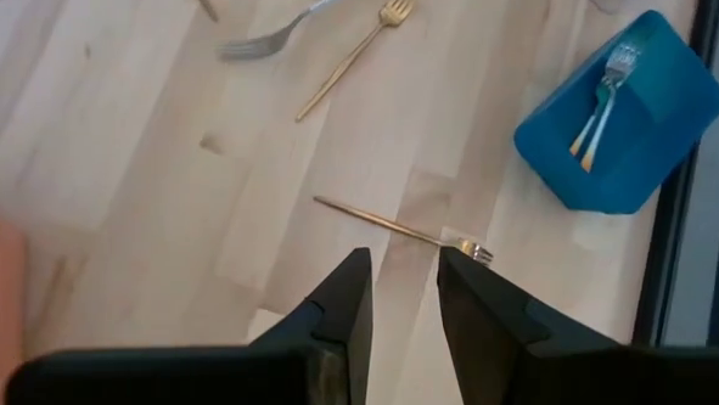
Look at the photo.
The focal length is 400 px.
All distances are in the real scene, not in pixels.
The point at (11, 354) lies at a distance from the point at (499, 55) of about 50.0 centimetres.
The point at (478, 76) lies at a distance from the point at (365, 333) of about 38.3 centimetres.
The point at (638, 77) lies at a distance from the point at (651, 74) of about 1.3 centimetres.
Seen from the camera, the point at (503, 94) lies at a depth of 41.5 centimetres.
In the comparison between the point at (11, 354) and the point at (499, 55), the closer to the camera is the point at (11, 354).
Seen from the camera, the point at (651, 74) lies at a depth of 42.4 centimetres.
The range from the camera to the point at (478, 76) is 41.1 centimetres.
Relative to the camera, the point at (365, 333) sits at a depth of 8.7 centimetres.
